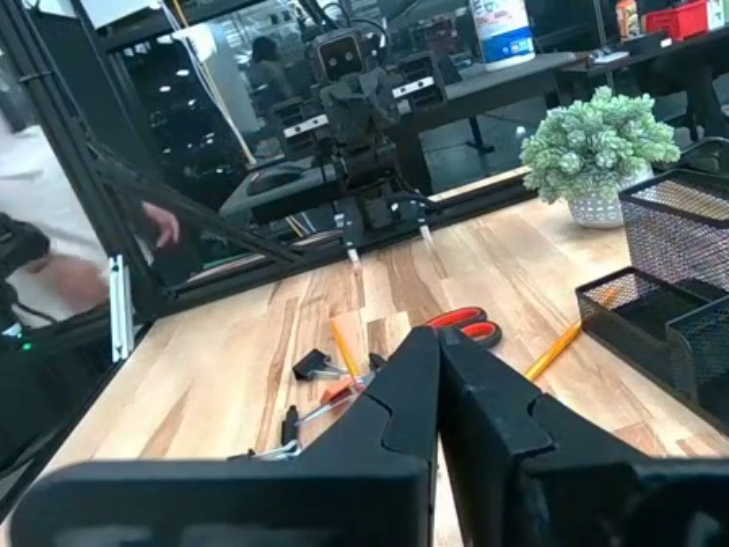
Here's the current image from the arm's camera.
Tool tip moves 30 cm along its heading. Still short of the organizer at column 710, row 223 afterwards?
No.
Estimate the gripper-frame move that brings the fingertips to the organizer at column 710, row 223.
17.8 cm to the right, 3.6 cm down and 20.4 cm forward.
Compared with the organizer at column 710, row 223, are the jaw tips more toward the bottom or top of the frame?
Bottom.
